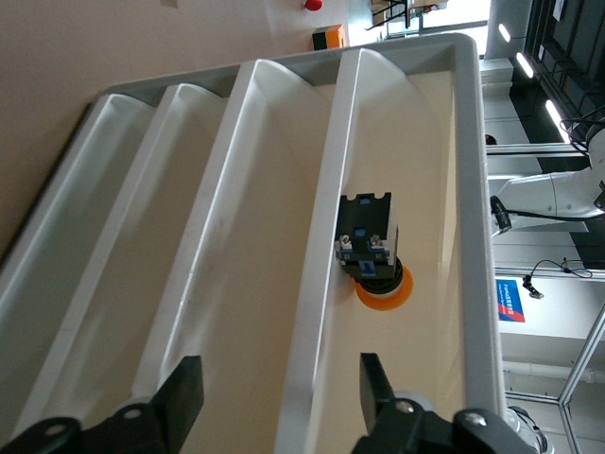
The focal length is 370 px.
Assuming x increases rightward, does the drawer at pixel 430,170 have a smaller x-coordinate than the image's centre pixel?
No

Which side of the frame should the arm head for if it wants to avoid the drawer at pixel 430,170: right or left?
Left

